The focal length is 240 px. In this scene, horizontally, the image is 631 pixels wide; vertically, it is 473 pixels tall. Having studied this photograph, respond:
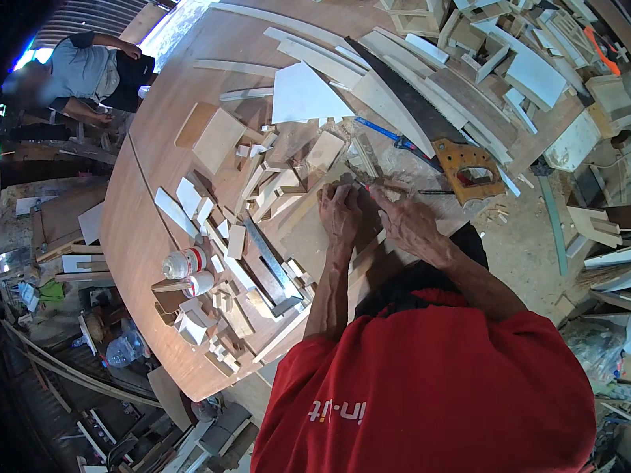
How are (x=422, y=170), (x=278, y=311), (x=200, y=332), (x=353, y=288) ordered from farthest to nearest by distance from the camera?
(x=200, y=332)
(x=278, y=311)
(x=353, y=288)
(x=422, y=170)

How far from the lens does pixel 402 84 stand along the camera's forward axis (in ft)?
1.290

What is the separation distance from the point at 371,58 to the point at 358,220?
350 mm

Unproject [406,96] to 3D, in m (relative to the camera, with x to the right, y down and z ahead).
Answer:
(0.169, -0.279, 0.395)

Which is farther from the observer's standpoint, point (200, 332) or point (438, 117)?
point (200, 332)

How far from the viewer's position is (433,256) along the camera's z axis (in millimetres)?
345

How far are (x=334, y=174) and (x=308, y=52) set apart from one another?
341 mm

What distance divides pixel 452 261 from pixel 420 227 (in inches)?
2.98

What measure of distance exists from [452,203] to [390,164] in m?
0.154

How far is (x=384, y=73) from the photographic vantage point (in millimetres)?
398

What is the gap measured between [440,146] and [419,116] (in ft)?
0.234

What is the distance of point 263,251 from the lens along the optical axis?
0.612 meters

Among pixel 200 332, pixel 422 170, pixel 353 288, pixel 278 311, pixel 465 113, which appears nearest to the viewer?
pixel 465 113

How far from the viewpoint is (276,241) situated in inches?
23.65

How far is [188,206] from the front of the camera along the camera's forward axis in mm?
652

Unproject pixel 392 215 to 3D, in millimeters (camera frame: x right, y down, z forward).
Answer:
(124, -35, 378)

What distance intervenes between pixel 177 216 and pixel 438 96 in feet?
2.729

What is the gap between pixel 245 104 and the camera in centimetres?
59.0

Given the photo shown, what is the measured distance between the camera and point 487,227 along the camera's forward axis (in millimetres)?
1049

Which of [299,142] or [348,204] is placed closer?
[348,204]

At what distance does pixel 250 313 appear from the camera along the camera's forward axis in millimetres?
682

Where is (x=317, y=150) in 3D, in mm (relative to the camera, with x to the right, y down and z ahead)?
(1, -194, 527)
